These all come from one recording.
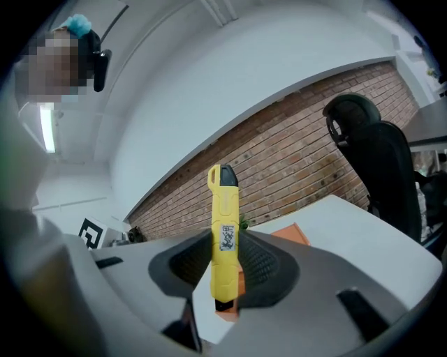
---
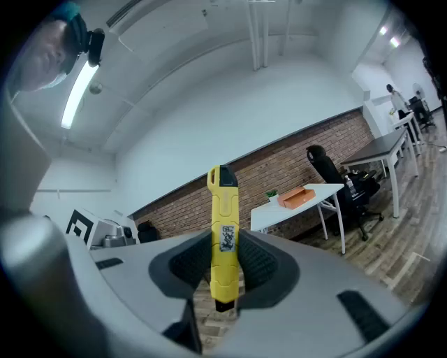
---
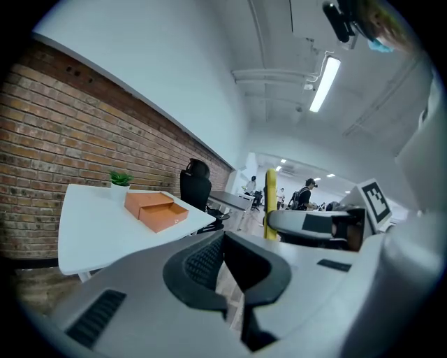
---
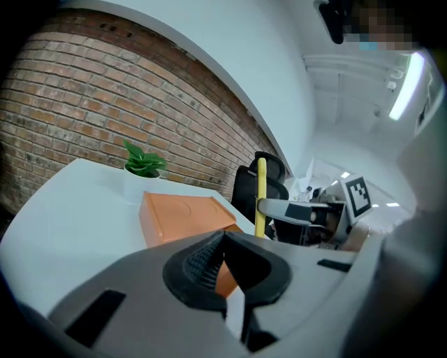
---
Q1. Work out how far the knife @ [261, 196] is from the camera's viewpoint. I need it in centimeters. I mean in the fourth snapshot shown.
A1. 16.4

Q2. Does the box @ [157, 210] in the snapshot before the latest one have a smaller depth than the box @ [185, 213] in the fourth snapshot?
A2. no

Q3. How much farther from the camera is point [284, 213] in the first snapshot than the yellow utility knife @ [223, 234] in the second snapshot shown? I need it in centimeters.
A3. 58.2

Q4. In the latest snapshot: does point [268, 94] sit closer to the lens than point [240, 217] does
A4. no

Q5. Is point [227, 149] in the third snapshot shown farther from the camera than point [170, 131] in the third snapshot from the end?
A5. yes

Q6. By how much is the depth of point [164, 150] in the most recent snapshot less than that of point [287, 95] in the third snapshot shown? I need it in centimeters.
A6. 118.6

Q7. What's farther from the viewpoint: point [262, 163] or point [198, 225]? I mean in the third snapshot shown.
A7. point [262, 163]

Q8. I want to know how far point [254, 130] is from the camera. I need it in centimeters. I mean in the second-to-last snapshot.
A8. 307.6

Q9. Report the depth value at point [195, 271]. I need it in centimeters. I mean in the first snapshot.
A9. 7.2

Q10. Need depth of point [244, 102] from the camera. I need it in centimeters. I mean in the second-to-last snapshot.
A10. 224.3

